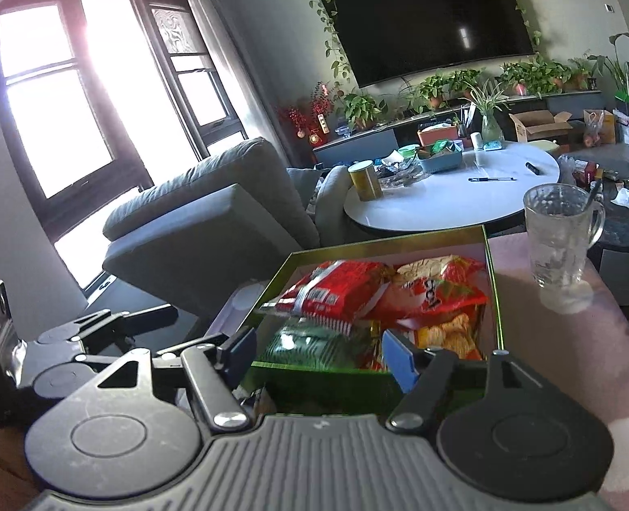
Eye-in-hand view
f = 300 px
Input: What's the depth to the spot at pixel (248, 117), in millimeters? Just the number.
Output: 2101
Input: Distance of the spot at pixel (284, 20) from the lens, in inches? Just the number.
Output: 74.6
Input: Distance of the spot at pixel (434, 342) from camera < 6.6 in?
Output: No
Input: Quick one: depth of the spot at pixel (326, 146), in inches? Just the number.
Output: 88.8
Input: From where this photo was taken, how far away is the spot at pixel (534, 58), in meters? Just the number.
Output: 1.537
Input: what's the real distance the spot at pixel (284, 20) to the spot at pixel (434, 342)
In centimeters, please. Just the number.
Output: 261.7
